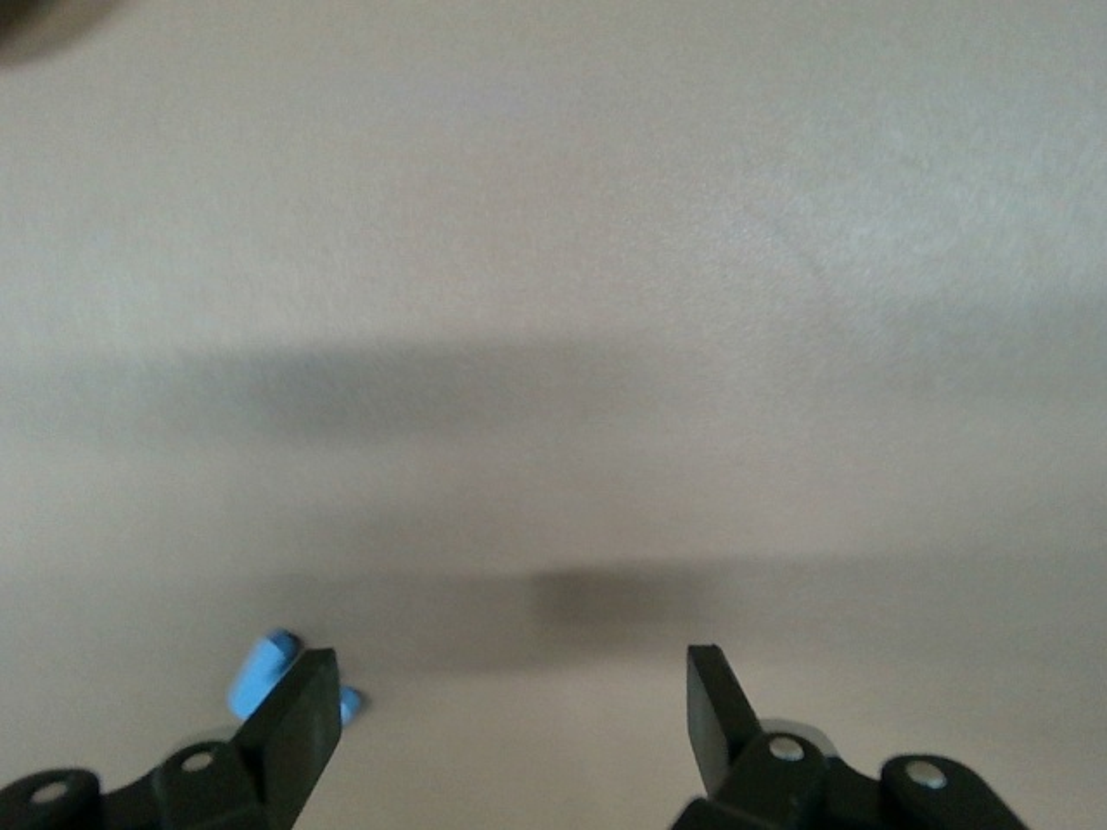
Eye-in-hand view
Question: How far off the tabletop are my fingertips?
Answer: The drop is 2 in.

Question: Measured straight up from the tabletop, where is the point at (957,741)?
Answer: Its height is 0 in.

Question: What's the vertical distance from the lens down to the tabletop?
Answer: It's 8 in up.

